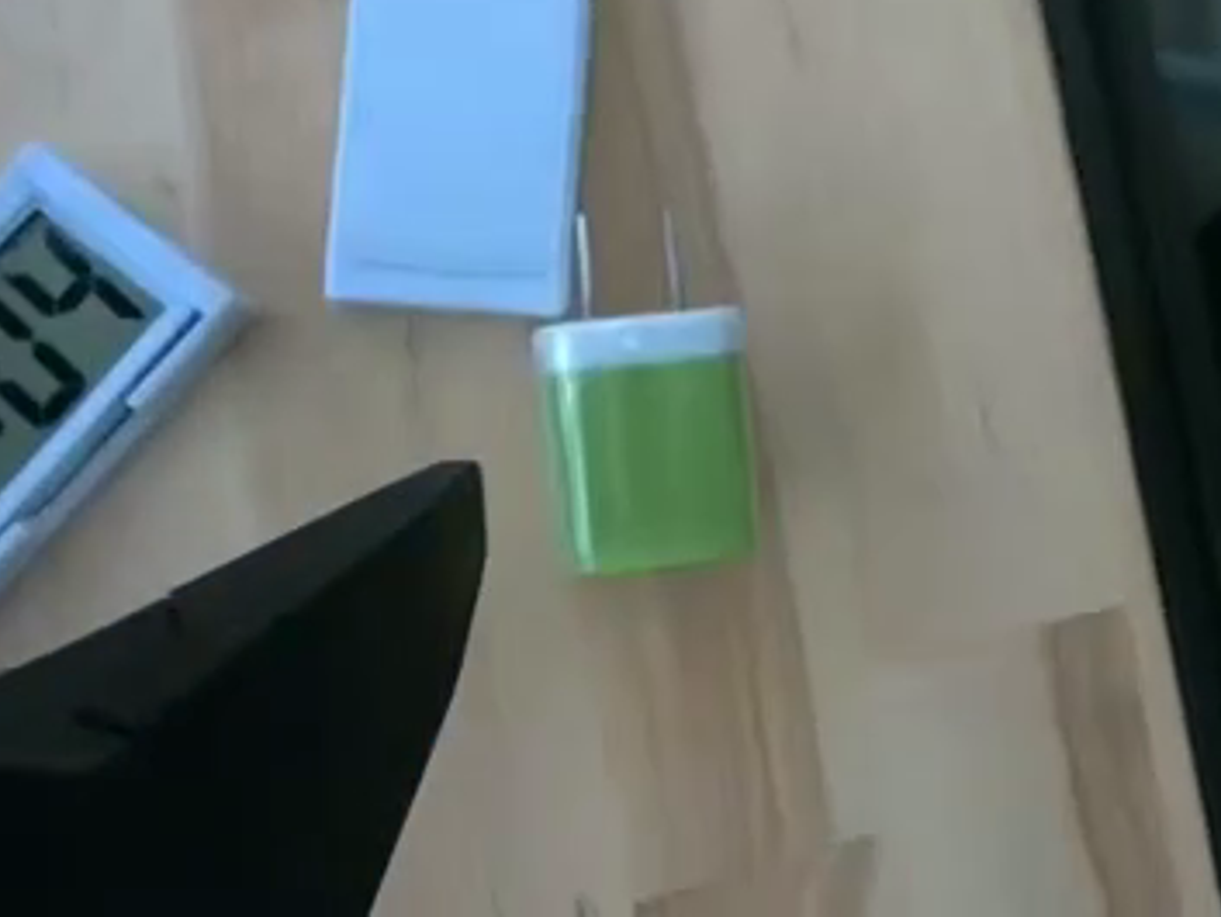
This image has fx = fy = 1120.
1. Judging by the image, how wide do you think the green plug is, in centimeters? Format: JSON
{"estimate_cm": 3}
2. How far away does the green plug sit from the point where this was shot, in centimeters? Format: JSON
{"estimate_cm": 15}
